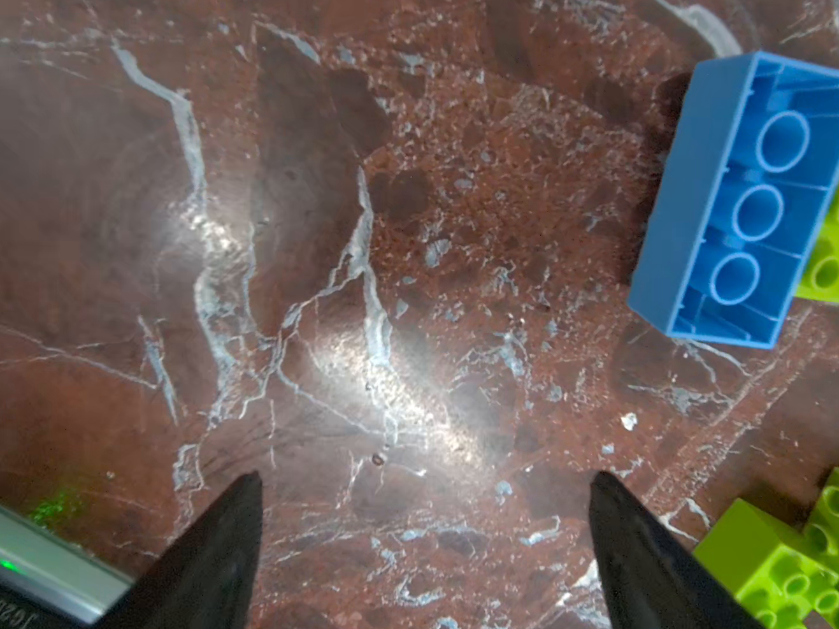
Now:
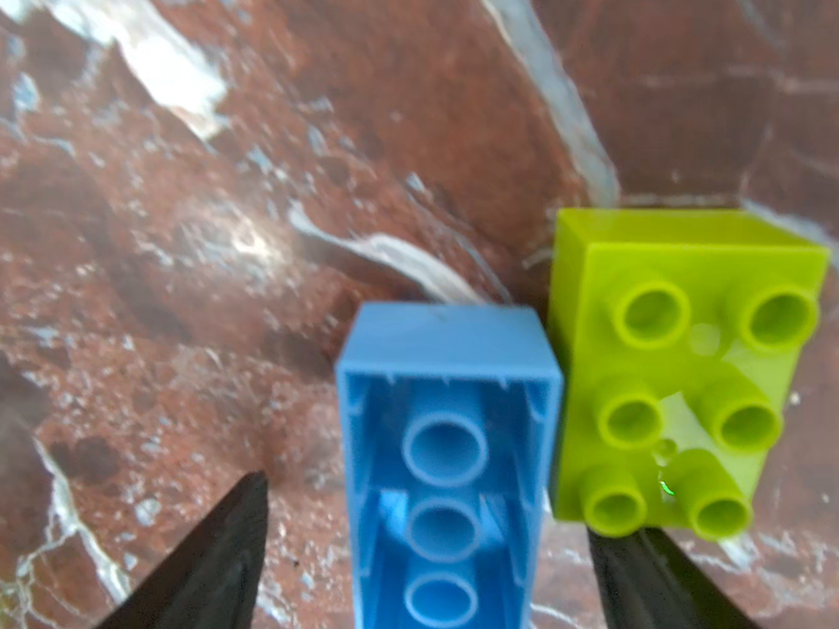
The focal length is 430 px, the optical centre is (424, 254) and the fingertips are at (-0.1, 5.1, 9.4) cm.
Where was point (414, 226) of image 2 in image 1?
[721, 1]
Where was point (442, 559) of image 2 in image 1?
[749, 239]
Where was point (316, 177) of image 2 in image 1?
out of view
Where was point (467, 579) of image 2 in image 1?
[756, 259]
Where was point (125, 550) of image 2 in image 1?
[401, 295]
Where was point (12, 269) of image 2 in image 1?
out of view
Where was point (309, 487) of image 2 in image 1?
[581, 230]
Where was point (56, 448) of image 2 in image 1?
[376, 180]
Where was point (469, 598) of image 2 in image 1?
[754, 276]
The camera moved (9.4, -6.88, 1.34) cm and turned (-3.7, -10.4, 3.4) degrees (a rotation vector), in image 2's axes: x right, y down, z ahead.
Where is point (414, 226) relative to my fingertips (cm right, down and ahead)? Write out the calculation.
In image 1: (721, 1)
Lens distortion: small
With the camera's turn undone = (721, 1) rotated by (3.7, 10.4, -3.4) degrees = (853, -109)
Disparity in x = 853 - 414 = 439 px
Pixels from centre = 853 - 424 = 429 px
Depth = (focal length * move right - pixels from centre * move ahead) / disparity = (430 * 9.4 - 429 * 1.34) / 439 = (4042 - 574.86) / 439 = 3467.14 / 439 = 7.9 cm
Right of the camera = (x - centre x) * depth / focal length = (414 - 424) * 7.9 / 430 = -0.2 cm
Down from the camera = (y - centre y) * depth / focal length = (226 - 254) * 7.9 / 430 = -0.5 cm
Offset = (right, down, depth) - fingertips = (-0.2, -0.5, 7.9) - (-0.1, 5.1, 9.4) = (-0.1, -5.6, -1.5) cm
Would closing now pinch that exact spot? no
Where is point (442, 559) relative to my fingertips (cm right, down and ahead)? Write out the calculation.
In image 1: (749, 239)
Lens distortion: small
With the camera's turn undone = (749, 239) rotated by (3.7, 10.4, -3.4) degrees = (893, 180)
Disparity in x = 893 - 442 = 451 px
Pixels from centre = 893 - 424 = 469 px
Depth = (focal length * move right - pixels from centre * move ahead) / disparity = (430 * 9.4 - 469 * 1.34) / 451 = (4042 - 628.46) / 451 = 3413.54 / 451 = 7.6 cm
Right of the camera ≈ 0.3 cm
Down from the camera ≈ 5.0 cm
Offset = (right, down, depth) - fingertips = (0.3, 5.0, 7.6) - (-0.1, 5.1, 9.4) = (0.4, -0.1, -1.8) cm
Would closing now pinch that exact spot? yes
